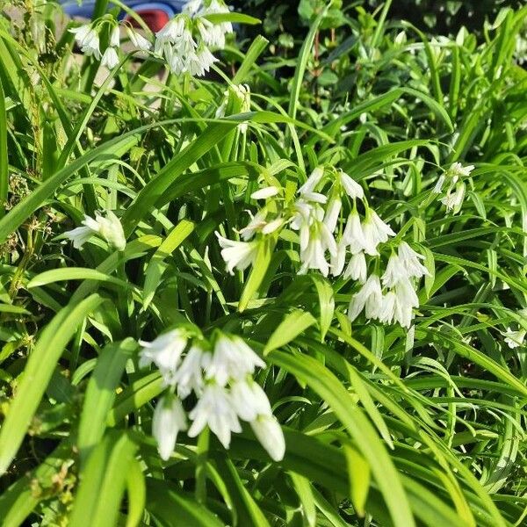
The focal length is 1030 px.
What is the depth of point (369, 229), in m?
0.343
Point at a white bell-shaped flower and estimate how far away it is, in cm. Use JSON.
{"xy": [168, 424], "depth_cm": 29.1}
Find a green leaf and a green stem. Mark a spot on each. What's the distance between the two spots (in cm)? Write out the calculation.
Green leaf: pixel (102, 393), depth ≈ 30.5 cm
Green stem: pixel (202, 465), depth ≈ 30.8 cm
Offset across the image ≈ 3.7 cm
Depth offset = 30.8 − 30.5 = 0.3 cm
Total distance = √(offset across the image² + depth offset²) = √(3.7² + 0.3²) = 3.7 cm
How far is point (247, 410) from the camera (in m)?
0.282
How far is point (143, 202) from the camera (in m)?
0.379
